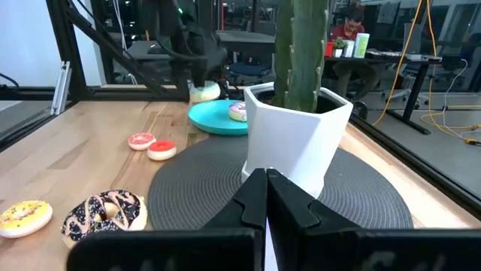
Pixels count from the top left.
The horizontal direction the brown donut must move in the image to reach the white pot @ x=294, y=136 is right.
The way the brown donut must go, vertically in the frame, to land at the white pot @ x=294, y=136 is up.
